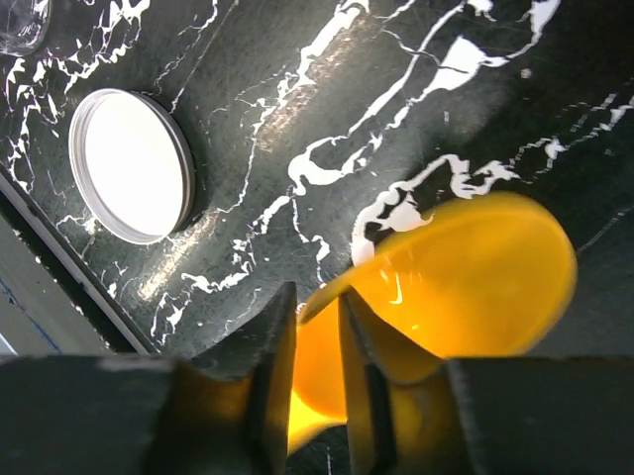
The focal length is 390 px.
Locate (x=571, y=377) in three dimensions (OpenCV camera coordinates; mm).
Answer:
(21, 12, 33)

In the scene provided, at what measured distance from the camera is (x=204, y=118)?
7.65 inches

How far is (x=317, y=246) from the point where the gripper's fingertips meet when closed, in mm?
45

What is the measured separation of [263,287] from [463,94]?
0.445 ft

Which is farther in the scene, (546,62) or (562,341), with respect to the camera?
(562,341)

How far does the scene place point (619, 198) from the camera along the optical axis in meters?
0.13

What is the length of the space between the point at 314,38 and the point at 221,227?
0.11m

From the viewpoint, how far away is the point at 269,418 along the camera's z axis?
0.08 m

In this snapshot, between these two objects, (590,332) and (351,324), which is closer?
(351,324)

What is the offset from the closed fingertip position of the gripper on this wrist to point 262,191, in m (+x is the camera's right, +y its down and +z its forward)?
(-0.028, -0.044, 0.045)

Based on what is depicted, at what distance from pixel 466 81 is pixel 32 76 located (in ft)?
0.83

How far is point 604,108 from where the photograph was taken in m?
0.13

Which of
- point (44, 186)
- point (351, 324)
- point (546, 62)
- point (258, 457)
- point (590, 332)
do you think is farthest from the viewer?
point (44, 186)

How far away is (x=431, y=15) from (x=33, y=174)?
10.84 inches

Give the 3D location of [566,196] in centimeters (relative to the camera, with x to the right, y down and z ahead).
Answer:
(9.0, -1.7, 14.1)

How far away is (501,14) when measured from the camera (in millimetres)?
132

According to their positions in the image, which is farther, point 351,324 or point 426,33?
point 426,33

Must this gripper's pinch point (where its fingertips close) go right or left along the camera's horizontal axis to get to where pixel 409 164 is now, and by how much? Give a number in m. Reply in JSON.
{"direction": "right", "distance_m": 0.038}

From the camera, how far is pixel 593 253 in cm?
14.3

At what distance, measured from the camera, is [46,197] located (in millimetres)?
269

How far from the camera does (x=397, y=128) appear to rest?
15.8 centimetres

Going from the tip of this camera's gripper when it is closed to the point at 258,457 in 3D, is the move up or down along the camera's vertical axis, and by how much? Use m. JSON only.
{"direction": "down", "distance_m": 0.019}

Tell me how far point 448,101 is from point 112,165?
189mm

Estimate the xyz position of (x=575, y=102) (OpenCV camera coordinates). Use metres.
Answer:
(0.087, -0.048, 0.131)

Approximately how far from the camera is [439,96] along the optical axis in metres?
0.15

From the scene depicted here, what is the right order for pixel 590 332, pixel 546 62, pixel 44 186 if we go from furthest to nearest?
pixel 44 186 > pixel 590 332 > pixel 546 62

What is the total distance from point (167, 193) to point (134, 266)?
0.07 m
